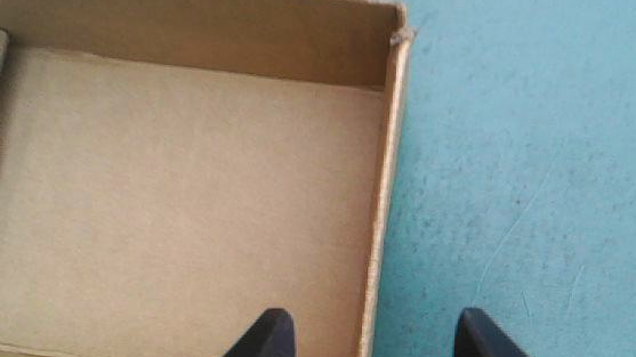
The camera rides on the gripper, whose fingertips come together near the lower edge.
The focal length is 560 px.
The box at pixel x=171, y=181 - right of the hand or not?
no
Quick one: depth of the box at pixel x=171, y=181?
32.2cm
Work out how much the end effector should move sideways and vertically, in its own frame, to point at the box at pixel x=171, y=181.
11.1cm to the left; 3.1cm down
